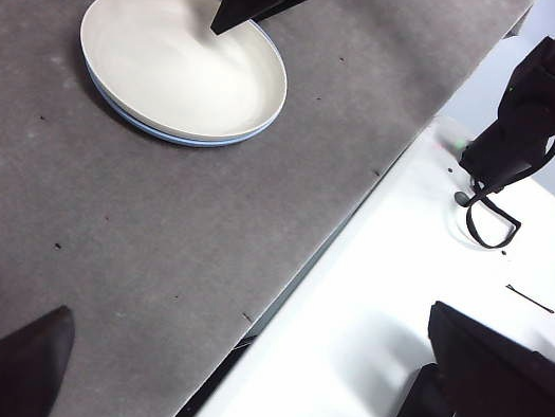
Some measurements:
Operator: Looking at this frame, how far are the fingertips from the white plate at (195, 84)? Use a full sentence.
Robot: The white plate at (195, 84) lies roughly 39.3 cm from the fingertips.
